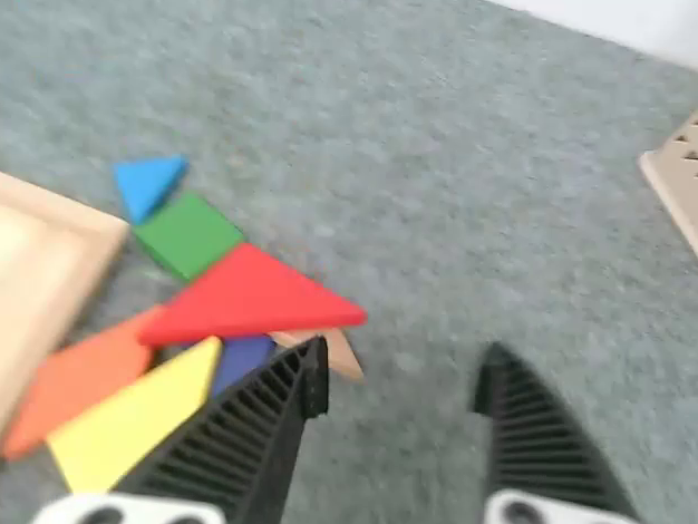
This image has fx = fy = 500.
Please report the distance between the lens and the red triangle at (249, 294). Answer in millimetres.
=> 210
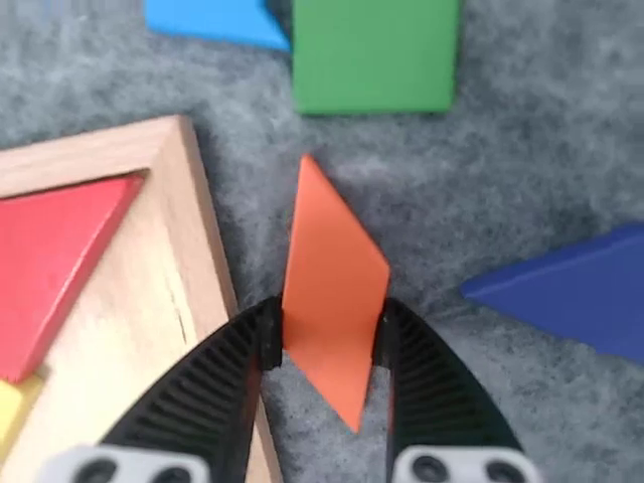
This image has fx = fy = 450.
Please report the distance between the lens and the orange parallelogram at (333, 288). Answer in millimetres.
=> 113
